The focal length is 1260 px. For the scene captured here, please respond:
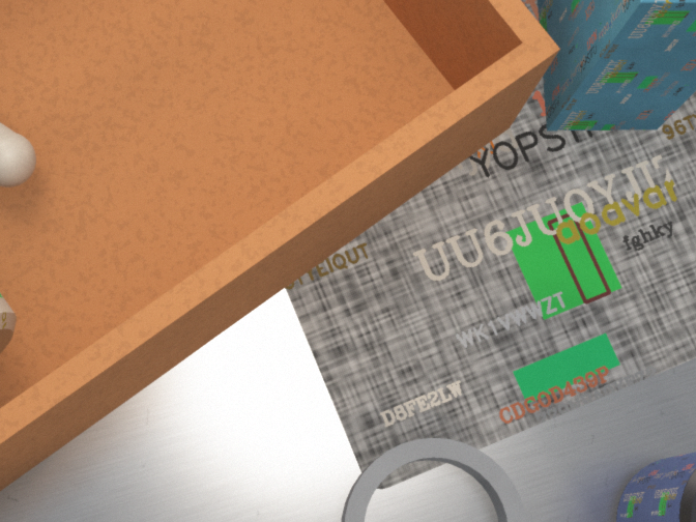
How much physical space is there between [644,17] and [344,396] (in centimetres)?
25.8

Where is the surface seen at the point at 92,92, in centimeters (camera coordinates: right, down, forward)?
(-14.6, -9.6, 71.6)

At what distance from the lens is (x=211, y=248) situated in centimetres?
70.2

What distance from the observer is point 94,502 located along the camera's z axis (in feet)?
2.198

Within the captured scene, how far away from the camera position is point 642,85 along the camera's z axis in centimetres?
66.7

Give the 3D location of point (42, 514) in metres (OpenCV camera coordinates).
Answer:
(-0.162, 0.135, 0.666)

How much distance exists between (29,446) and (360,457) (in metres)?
0.180

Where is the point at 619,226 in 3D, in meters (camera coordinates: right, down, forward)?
(0.156, -0.020, 0.727)

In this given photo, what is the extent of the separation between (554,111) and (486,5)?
0.110 m

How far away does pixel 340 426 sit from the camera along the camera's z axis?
2.262 ft

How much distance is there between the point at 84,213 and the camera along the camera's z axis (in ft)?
2.297

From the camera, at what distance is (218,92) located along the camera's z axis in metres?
0.722

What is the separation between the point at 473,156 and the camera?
2.393ft

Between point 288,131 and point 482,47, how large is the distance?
0.125 m

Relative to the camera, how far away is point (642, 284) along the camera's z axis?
72.1 cm

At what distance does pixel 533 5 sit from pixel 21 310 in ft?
1.140

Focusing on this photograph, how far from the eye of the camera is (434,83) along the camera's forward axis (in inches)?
28.91
